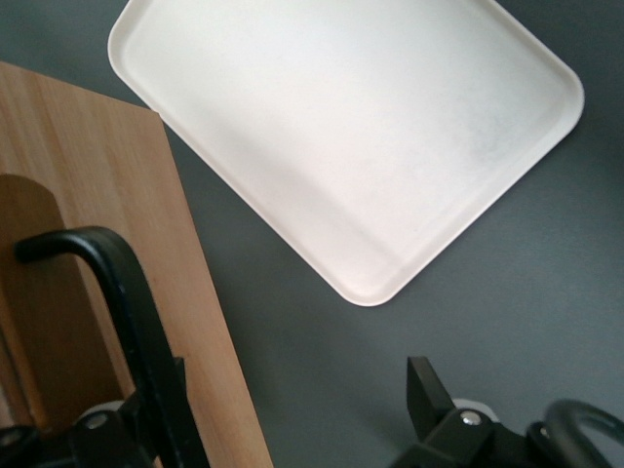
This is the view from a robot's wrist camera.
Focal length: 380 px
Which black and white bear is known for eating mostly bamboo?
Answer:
The giant panda
Please estimate how far the point at column 118, row 293 lies from the point at column 515, row 127. Use cm.
Answer:
32.7 cm
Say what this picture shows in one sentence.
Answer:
A robot gripper's camera looks down at an empty white tray on a dark grey surface beside a piece of light brown wood.
Using depth, how far is the point at column 503, row 103 from the point at column 545, row 151 in cm?
Answer:
5.3 cm
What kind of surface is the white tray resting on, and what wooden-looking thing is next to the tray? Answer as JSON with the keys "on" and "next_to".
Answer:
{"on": "dark grey surface", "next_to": "light brown wooden panel"}
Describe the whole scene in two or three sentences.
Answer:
An empty white tray with rounded corners sits on a plain dark grey surface, cut off by the top of the photo. A light brown wooden panel with a darker shadow on it fills much of the left side. Black gripper parts with silver bolts show at the bottom left and bottom right.
Distance of the point at column 544, row 324 from camera < 14 cm? True or false?
Answer:
false
closer to camera: the point at column 503, row 103 or the point at column 118, row 293?
Answer:
the point at column 118, row 293
